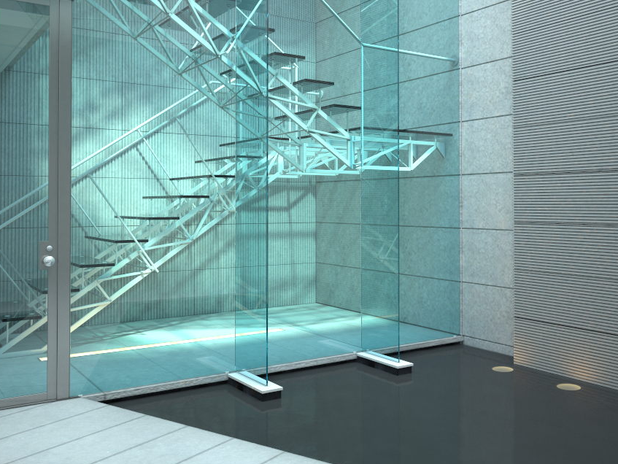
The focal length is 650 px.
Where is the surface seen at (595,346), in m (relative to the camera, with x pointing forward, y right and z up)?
(3.79, 1.67, -0.66)

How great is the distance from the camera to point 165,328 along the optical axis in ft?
11.9

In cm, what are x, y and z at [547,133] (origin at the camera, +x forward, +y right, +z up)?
(400, 149, 62)

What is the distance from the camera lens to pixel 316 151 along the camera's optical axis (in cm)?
414

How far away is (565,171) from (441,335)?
5.10ft

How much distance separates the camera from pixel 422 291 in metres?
4.69

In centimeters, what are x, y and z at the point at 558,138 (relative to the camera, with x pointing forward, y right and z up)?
(394, 154, 57)

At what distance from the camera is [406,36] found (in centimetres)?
453

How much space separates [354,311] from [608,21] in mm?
2360

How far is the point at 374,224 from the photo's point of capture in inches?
167

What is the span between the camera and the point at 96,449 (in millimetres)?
2681

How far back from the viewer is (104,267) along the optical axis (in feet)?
11.3

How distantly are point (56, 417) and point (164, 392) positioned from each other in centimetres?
70

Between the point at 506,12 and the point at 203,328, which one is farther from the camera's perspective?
the point at 506,12

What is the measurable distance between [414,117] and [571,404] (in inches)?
85.3

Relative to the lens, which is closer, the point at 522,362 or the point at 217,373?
the point at 217,373

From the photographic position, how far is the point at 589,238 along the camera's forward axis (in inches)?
149

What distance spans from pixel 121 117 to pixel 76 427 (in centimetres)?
156

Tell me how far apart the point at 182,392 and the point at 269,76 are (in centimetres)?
192

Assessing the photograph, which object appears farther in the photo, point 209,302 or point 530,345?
point 530,345

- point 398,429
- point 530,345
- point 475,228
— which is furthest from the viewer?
point 475,228

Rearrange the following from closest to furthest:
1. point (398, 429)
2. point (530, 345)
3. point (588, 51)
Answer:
point (398, 429) → point (588, 51) → point (530, 345)

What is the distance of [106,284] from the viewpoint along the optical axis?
3453 mm
